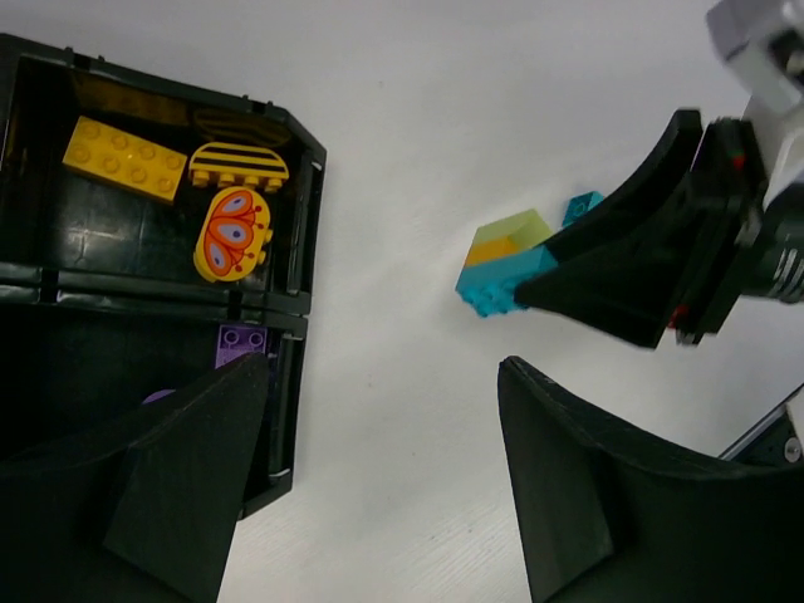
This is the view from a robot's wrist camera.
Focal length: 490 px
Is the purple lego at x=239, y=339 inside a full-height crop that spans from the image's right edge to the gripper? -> No.
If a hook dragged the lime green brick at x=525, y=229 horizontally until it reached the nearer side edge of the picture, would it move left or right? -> Right.
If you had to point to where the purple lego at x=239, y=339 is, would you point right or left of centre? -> Left.
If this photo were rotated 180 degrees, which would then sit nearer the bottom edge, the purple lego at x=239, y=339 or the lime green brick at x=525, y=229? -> The lime green brick.
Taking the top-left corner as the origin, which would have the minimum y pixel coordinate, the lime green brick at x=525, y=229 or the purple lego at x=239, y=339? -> The lime green brick.
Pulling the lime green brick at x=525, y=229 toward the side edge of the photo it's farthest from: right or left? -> Left.
